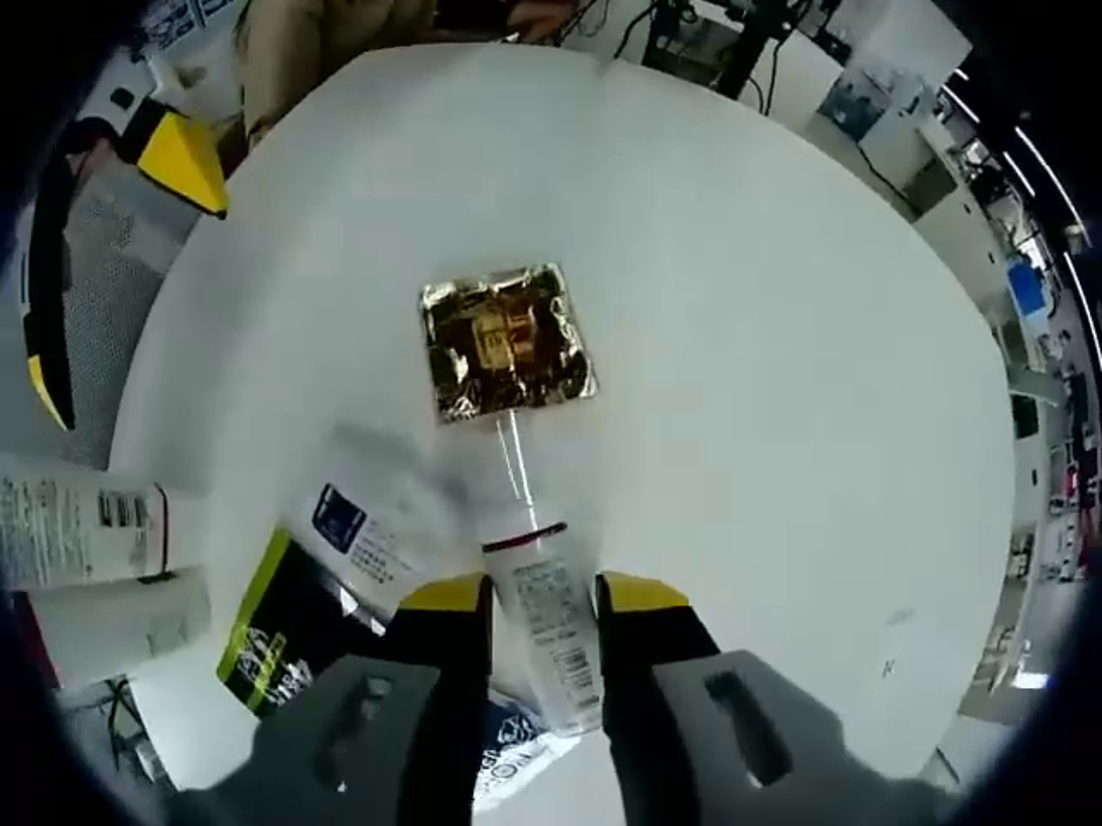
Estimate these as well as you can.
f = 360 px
I'm curious how wide the gold cap is.
Options: 0.06 m | 0.04 m | 0.16 m | 0.10 m
0.06 m

distance from camera to the gold cap?
Options: 0.53 m | 1.03 m | 0.14 m | 0.28 m
0.14 m

